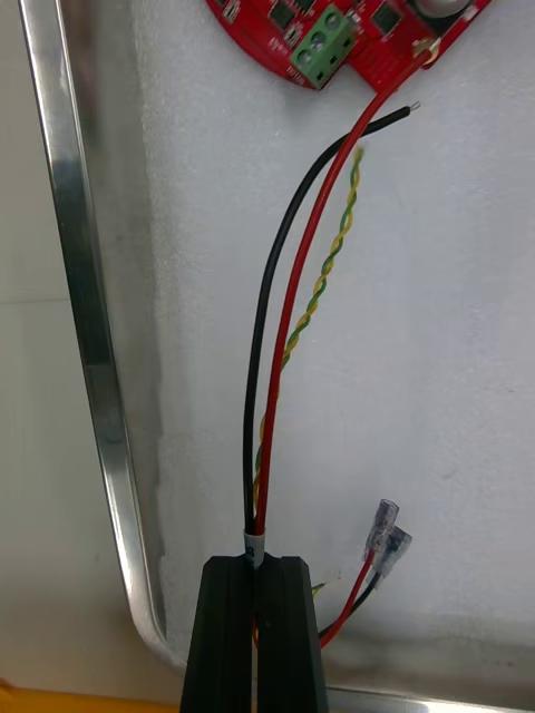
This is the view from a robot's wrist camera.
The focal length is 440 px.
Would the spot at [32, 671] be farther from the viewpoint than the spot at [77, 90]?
yes
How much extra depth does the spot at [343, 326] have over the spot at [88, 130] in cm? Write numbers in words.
two centimetres
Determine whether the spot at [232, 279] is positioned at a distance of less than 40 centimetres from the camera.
yes
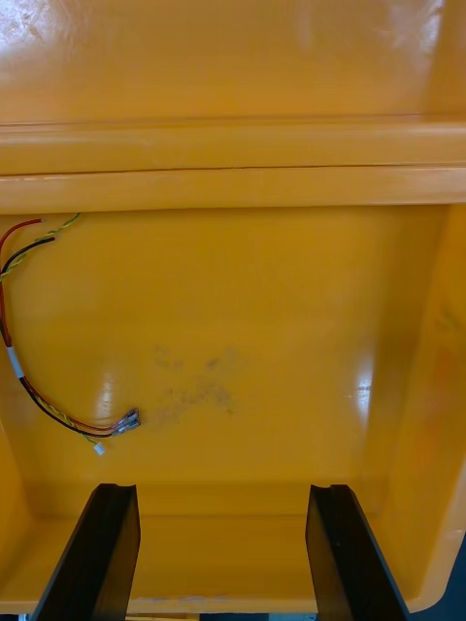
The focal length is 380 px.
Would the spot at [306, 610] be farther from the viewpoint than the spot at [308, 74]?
yes
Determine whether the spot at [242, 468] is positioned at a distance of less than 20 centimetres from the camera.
no
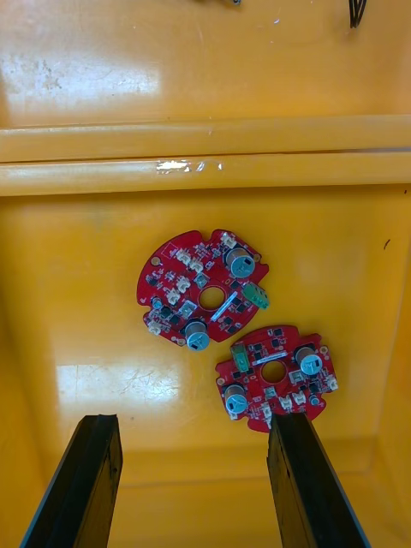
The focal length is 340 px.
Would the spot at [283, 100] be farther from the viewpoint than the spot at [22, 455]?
no
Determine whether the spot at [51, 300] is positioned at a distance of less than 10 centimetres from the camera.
no
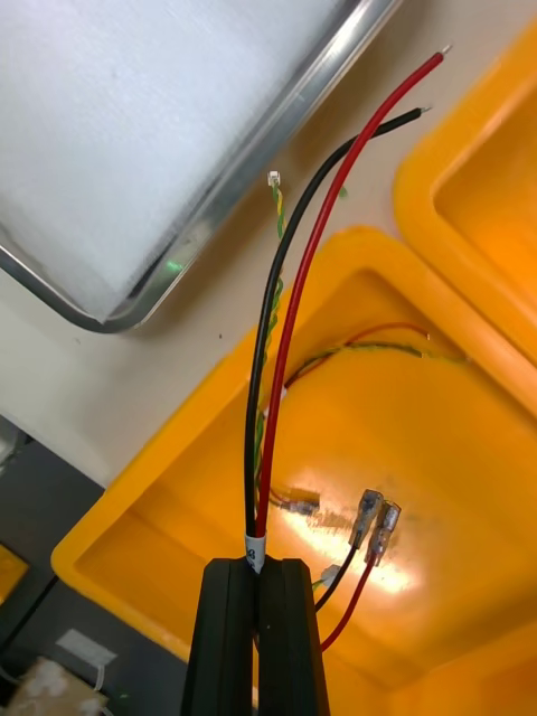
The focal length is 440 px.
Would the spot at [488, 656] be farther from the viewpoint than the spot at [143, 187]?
yes
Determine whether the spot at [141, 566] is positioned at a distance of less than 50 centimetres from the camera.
yes
